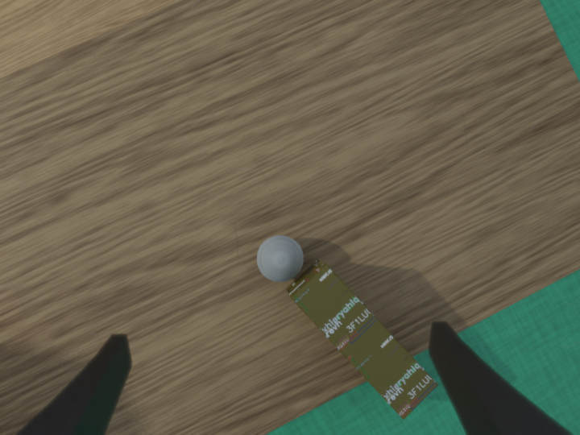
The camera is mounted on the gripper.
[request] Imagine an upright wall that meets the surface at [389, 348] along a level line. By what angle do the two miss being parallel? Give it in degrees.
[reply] 90 degrees.
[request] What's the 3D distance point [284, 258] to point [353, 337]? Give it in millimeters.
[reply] 87 millimeters.
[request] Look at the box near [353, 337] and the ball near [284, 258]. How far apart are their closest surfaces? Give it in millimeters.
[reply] 5 millimeters.
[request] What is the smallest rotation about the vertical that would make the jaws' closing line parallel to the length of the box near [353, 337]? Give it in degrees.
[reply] 49 degrees.
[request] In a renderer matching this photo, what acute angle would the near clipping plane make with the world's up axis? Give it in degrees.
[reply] 86 degrees.
